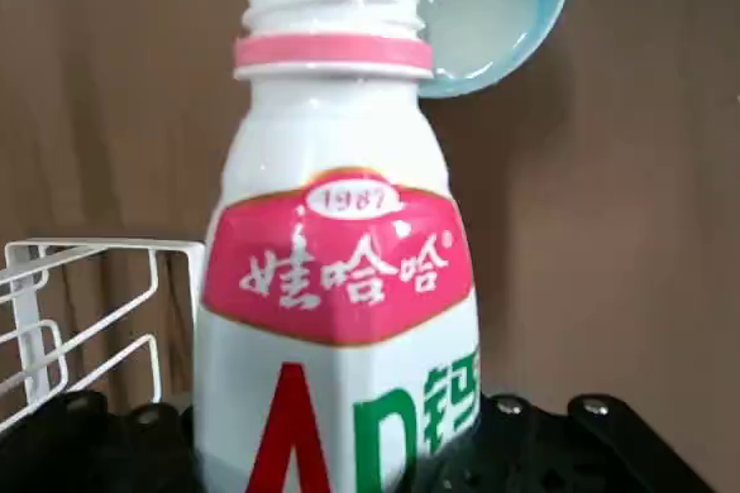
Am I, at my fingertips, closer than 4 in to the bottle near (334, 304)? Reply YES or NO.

YES.

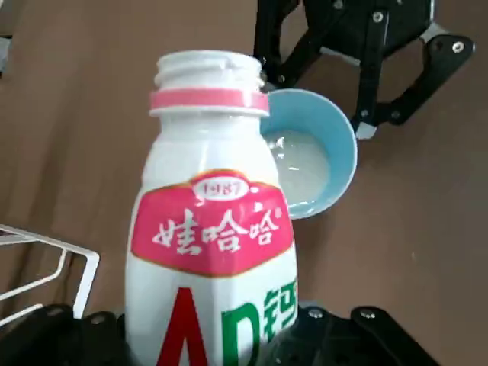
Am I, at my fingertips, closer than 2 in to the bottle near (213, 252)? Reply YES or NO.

NO.

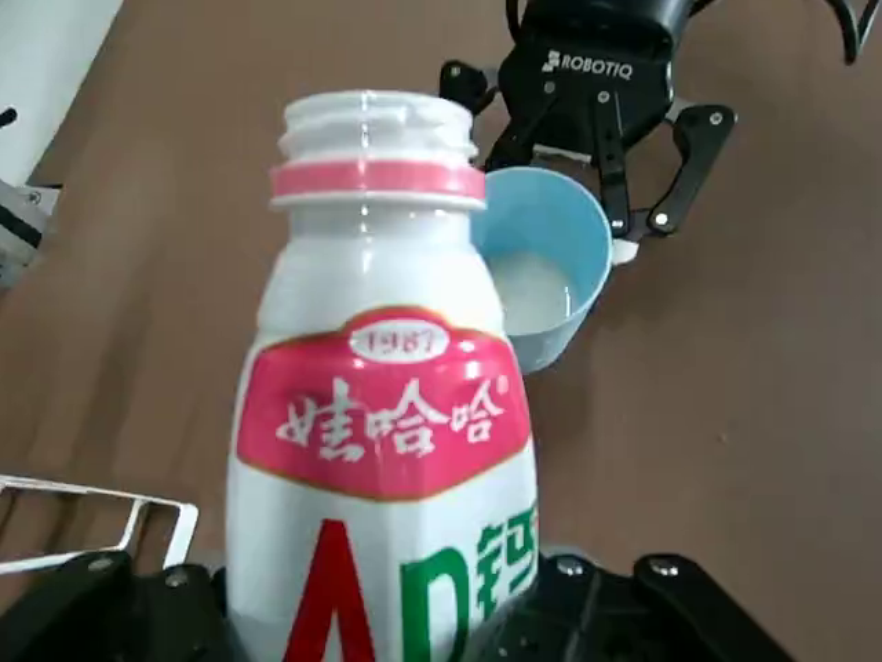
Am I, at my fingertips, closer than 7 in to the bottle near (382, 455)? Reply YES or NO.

YES.

